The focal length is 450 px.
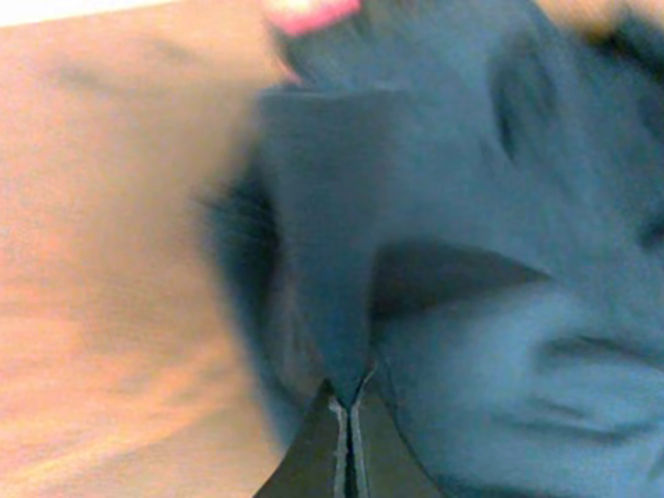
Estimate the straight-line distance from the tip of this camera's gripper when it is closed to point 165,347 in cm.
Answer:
22.1

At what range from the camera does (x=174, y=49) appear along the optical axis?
1.270 ft

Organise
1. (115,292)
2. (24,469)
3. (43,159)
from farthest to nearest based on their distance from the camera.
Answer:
(43,159), (115,292), (24,469)

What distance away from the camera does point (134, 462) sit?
0.26 m

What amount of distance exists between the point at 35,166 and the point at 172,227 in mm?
107

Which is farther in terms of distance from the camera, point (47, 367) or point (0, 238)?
point (0, 238)

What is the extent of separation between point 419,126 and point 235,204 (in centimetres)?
15.5

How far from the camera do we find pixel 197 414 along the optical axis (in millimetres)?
274

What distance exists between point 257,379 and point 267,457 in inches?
1.80

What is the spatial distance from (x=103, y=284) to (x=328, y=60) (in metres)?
0.25

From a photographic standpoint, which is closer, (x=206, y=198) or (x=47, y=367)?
(x=47, y=367)

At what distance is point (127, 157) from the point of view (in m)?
0.34

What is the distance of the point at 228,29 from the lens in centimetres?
40.7

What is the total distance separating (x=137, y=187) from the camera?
0.33 m

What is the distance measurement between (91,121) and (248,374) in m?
0.23

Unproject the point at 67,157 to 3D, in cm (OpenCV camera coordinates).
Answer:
(-19.3, -6.7, 32.9)

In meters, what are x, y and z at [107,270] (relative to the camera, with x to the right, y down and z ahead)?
(-0.149, 0.014, 0.300)

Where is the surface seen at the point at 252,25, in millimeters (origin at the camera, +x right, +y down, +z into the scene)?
(-73, -207, 415)

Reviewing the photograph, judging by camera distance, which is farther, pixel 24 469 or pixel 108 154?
pixel 108 154

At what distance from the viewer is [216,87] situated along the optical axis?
378 millimetres

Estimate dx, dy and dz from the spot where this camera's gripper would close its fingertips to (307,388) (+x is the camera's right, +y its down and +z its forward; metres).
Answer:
(-0.017, 0.050, 0.179)

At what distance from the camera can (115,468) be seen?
25.5 cm

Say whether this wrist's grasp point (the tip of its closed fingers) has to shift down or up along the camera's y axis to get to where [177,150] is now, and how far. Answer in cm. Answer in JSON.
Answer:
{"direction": "up", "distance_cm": 11.0}

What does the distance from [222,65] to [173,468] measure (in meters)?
0.31

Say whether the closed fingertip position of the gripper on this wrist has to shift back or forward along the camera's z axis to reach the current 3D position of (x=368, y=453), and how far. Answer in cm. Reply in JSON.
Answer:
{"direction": "back", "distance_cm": 3.0}

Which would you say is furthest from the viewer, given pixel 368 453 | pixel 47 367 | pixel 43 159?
pixel 43 159

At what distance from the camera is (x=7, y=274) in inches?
11.37
